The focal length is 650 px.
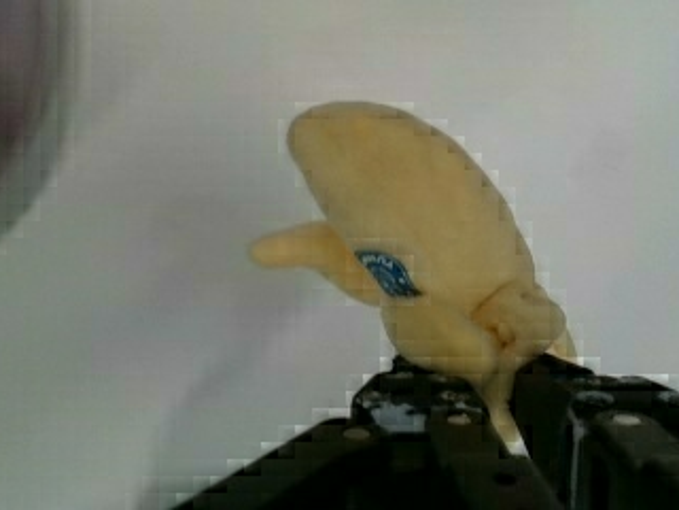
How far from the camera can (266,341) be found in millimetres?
305

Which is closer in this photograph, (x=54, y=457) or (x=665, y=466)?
(x=665, y=466)

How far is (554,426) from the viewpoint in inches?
5.18

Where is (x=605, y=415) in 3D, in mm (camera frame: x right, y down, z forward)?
(49, 29, 120)

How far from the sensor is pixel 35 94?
31.9 cm

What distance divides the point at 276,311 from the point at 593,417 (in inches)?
7.80

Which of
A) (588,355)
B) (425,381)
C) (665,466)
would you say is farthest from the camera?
(588,355)

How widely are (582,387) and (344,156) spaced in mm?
82

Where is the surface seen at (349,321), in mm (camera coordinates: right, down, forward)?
(4, 31, 303)

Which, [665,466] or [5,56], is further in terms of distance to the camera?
[5,56]

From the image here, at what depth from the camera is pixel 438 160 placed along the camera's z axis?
0.170m

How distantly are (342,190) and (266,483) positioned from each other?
9.3 centimetres

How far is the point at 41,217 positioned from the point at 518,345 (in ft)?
0.830

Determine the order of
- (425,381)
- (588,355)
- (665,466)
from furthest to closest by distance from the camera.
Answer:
1. (588,355)
2. (425,381)
3. (665,466)

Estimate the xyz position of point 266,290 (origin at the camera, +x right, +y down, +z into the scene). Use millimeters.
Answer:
(-34, 16, 306)

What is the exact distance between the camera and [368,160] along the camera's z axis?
171 mm

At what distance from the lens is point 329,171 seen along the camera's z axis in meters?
0.174

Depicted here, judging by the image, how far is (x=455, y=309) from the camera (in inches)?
6.25

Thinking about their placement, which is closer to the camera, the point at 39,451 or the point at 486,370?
the point at 486,370

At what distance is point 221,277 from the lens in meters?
0.308

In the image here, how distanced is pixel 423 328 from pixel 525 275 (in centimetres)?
3.3

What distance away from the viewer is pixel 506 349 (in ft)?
0.508

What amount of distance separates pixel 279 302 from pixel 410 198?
15.1cm
